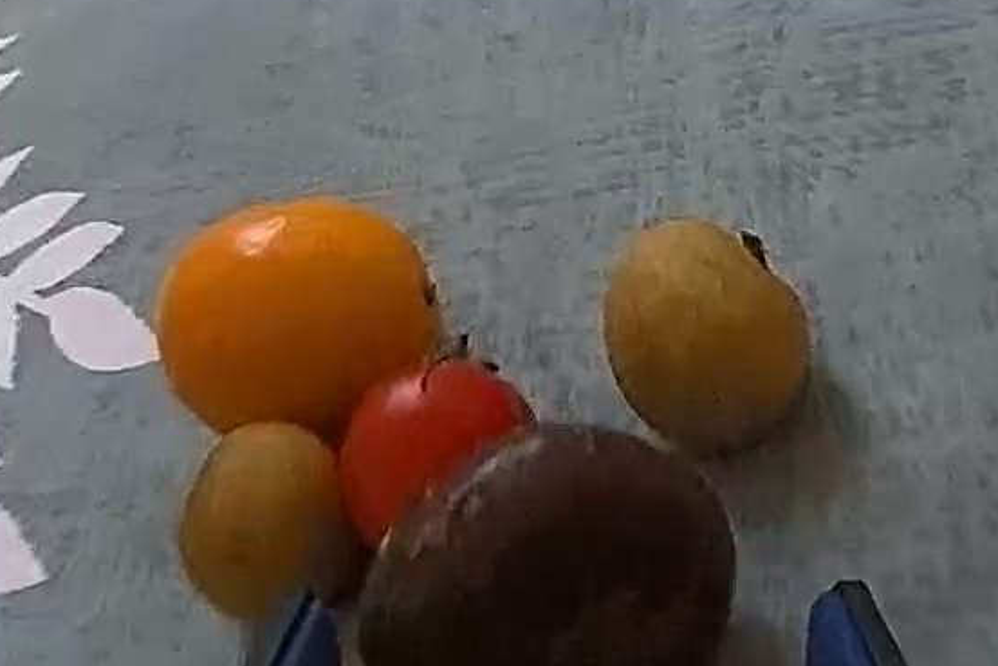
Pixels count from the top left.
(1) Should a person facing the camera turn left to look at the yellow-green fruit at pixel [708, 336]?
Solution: yes
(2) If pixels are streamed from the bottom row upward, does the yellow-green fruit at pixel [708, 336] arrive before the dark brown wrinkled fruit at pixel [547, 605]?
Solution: no
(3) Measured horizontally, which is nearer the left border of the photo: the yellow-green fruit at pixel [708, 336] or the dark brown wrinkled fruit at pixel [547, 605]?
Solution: the dark brown wrinkled fruit
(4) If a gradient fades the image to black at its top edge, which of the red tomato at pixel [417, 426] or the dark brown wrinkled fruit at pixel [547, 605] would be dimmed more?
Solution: the red tomato
